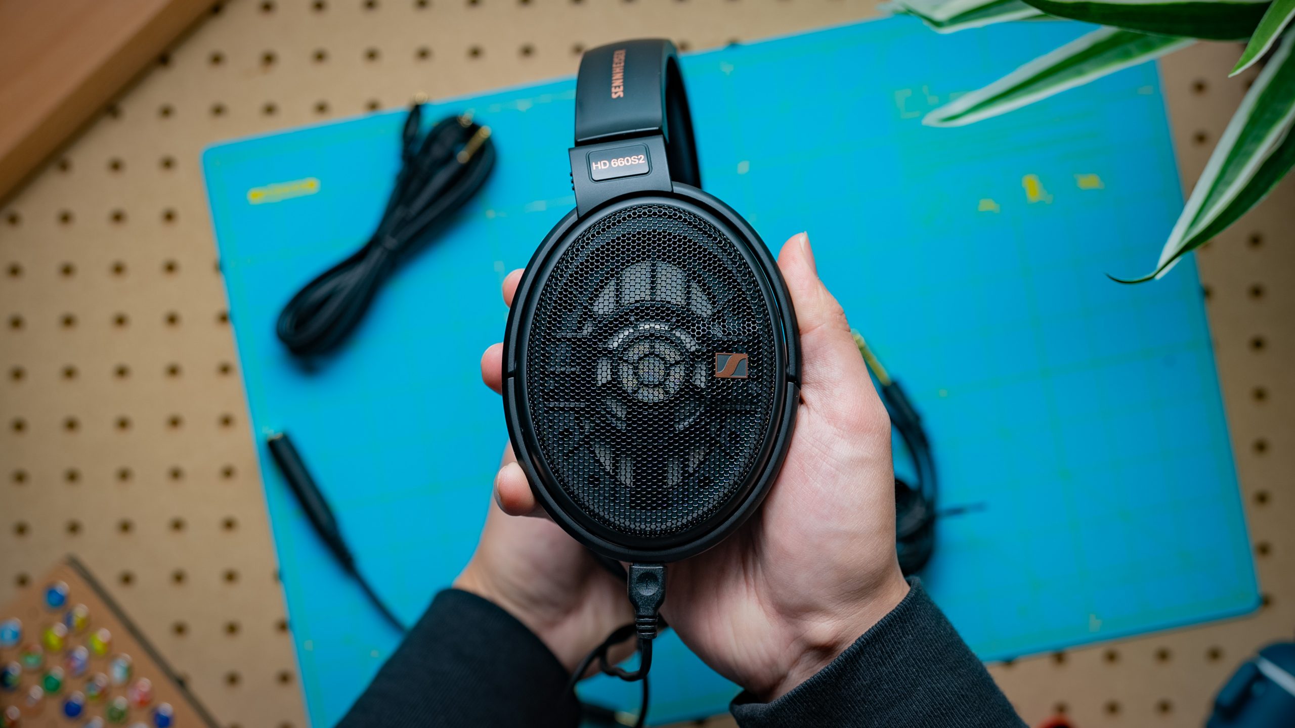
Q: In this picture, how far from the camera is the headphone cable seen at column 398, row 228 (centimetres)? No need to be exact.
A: 53 cm
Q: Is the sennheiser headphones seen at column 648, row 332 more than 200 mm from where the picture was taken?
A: yes
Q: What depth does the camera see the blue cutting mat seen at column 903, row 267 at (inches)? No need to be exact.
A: 21 in
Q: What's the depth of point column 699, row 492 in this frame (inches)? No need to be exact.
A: 13 in
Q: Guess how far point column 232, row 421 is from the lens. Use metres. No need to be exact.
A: 0.55 m
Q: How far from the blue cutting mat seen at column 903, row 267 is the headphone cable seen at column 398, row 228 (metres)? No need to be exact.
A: 0.29 m
